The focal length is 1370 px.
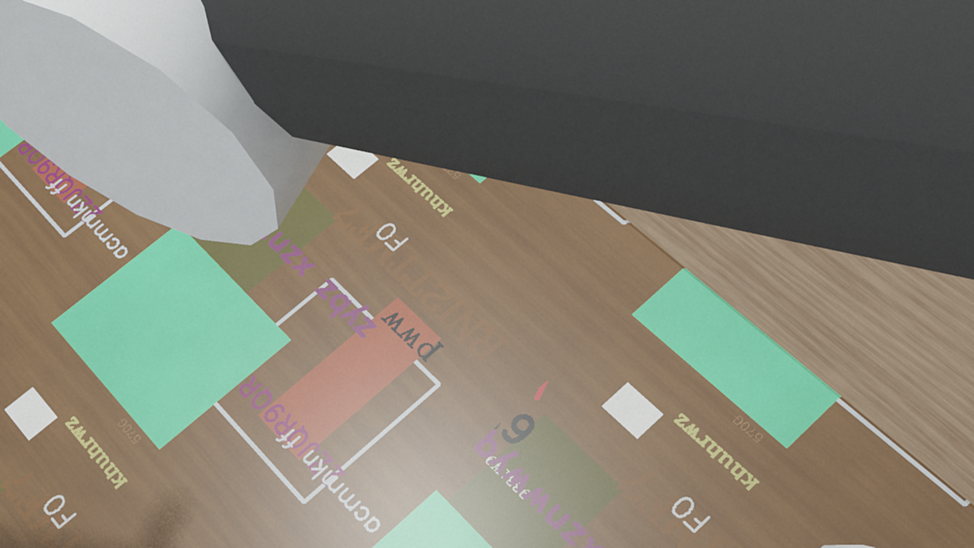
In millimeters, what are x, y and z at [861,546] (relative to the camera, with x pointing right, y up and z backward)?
(110, -80, -403)

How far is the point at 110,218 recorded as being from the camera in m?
0.670

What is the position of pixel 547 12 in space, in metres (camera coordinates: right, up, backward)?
(0.008, 0.035, -0.183)

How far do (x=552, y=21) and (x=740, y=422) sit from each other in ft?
1.370

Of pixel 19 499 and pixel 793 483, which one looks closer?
pixel 793 483

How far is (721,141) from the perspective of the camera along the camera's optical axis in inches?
6.72

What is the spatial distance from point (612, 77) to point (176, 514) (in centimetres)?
45.5

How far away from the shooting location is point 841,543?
0.547 meters

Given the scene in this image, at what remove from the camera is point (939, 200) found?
154mm

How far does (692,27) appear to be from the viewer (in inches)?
6.59

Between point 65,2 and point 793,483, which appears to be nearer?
point 65,2

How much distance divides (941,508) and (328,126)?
395mm

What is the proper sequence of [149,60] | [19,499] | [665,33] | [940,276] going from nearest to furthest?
1. [665,33]
2. [149,60]
3. [19,499]
4. [940,276]

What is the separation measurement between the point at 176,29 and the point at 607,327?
0.393 m

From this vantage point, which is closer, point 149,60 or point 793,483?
point 149,60

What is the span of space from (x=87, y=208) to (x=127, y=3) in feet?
1.513

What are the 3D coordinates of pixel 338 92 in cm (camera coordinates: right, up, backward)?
(-2.4, 2.9, -22.2)

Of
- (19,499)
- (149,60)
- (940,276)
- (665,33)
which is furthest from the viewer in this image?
(940,276)

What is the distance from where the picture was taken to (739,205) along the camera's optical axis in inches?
7.04

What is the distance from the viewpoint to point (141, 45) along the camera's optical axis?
0.232 m

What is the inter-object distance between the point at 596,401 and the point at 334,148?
189 mm

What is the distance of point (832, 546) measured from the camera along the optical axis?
41.4 centimetres

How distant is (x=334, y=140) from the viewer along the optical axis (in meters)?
0.243
